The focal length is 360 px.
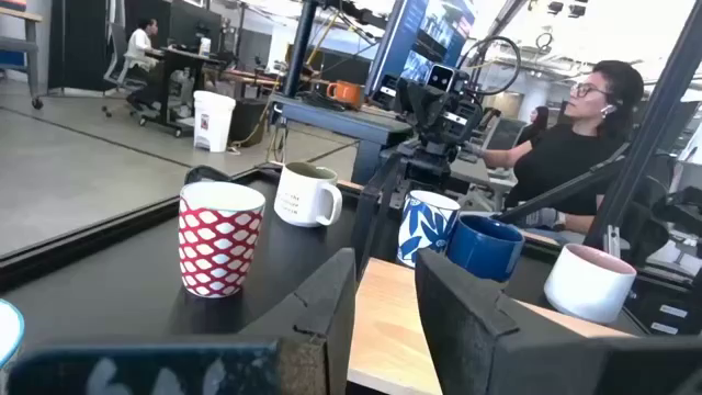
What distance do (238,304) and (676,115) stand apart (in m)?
0.781

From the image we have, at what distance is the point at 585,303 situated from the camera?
50.5cm

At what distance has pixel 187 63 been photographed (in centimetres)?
410.6

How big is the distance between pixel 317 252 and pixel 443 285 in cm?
47.9

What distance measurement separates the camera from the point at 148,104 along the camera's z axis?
406.2 cm

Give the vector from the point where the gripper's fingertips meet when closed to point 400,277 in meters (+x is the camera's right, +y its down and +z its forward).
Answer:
(0.044, 0.069, 0.300)

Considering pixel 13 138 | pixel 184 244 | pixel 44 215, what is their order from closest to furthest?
1. pixel 184 244
2. pixel 44 215
3. pixel 13 138

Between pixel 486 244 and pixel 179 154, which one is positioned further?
pixel 179 154

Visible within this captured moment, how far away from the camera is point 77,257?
1.298ft

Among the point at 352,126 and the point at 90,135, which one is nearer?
the point at 352,126

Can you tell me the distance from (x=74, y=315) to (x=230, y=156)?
3.682m

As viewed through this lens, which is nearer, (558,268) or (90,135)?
(558,268)

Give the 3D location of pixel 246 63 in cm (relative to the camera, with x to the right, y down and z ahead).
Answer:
(-140.1, -178.7, 459.9)

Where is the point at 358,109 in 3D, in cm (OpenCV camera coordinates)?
(1.6, -35.2, 136.9)

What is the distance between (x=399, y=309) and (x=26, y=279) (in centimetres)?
37.1

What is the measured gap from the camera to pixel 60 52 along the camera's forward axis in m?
3.838

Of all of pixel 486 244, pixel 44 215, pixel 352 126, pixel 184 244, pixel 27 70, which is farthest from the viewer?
pixel 27 70

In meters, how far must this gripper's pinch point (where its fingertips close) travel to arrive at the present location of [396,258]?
0.484

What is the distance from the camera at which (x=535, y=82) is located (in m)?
4.035

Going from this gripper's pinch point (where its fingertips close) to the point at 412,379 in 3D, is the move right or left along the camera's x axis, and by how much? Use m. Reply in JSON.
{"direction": "right", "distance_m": 0.035}

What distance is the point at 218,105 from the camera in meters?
3.619

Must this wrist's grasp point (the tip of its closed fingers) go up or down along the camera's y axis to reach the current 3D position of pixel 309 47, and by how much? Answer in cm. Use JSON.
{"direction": "up", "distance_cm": 56.8}

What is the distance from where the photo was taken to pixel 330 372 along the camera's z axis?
6.2cm

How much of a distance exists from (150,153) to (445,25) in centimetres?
310.1

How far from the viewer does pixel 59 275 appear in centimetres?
36.3

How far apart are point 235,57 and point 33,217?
319.5 cm

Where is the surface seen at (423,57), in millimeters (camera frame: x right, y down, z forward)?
(232, -474, 1174)
